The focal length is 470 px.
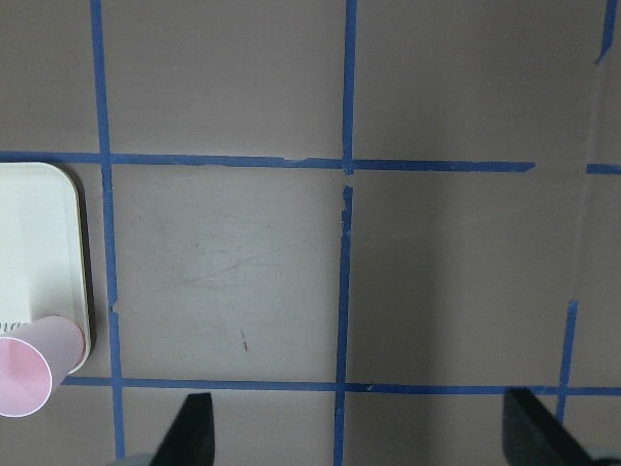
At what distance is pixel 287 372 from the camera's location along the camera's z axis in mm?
513

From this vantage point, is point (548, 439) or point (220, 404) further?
point (220, 404)

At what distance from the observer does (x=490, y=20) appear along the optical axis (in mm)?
439

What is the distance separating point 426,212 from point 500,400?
8.93 inches

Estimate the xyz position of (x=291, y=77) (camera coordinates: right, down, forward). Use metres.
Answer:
(-0.019, -0.150, 0.454)

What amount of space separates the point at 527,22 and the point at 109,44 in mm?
396

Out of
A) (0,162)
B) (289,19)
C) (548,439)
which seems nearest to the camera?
(548,439)

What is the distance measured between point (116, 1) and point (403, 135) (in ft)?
0.984

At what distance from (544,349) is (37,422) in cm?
56.1

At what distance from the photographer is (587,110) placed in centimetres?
45.3

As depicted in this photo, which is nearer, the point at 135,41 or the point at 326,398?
the point at 135,41

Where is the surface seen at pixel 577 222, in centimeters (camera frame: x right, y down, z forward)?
(27.1, -1.0, 47.5)

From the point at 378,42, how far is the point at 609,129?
24.3cm

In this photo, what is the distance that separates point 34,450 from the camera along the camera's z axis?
21.21 inches

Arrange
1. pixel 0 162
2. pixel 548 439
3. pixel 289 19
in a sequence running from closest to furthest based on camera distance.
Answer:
1. pixel 548 439
2. pixel 289 19
3. pixel 0 162

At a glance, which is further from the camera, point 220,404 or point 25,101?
point 220,404

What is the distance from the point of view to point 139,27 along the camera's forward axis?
17.64 inches

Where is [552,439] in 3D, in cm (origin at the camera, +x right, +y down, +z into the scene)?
(6.0, 5.1, 11.5)

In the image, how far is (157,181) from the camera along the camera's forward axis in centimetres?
47.7

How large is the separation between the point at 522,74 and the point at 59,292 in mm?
513

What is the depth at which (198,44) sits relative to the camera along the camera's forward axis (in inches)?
17.71

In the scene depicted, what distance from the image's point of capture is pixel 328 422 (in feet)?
1.719

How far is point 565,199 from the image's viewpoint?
0.470 metres
